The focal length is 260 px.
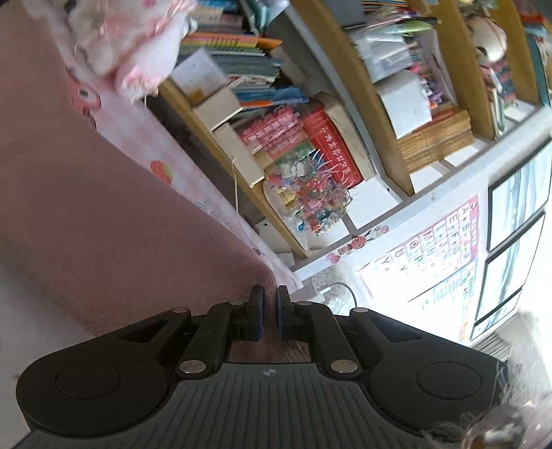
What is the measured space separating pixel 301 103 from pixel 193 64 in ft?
0.704

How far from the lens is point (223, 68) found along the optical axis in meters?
0.398

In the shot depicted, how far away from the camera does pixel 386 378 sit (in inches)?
1.94

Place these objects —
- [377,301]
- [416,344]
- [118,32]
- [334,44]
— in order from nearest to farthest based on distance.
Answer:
[416,344]
[118,32]
[334,44]
[377,301]

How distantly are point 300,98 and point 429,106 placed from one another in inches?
10.09

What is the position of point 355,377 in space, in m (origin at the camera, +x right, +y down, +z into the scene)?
(0.021, 0.035, 0.053)

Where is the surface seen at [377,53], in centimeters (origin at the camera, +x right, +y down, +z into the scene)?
(18.1, -29.2, 32.1)

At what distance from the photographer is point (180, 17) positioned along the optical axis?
243 mm

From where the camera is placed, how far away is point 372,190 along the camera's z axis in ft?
1.921

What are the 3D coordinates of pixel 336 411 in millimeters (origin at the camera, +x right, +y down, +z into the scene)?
(14, 37, 42)

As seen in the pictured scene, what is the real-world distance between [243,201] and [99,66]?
35.6 centimetres

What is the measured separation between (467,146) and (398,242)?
0.561m

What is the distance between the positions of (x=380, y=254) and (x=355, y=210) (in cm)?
52.7

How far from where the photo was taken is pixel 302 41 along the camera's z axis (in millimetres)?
442

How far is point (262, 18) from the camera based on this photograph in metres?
0.323

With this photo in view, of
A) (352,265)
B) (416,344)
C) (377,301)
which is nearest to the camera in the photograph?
(416,344)

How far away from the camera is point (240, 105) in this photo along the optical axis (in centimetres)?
40.9

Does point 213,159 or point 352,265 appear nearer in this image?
point 213,159

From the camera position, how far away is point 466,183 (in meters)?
0.826

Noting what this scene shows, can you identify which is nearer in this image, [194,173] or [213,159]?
[194,173]

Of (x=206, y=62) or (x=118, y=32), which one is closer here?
(x=118, y=32)

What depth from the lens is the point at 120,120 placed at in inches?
10.17

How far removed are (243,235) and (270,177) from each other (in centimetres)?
14.2
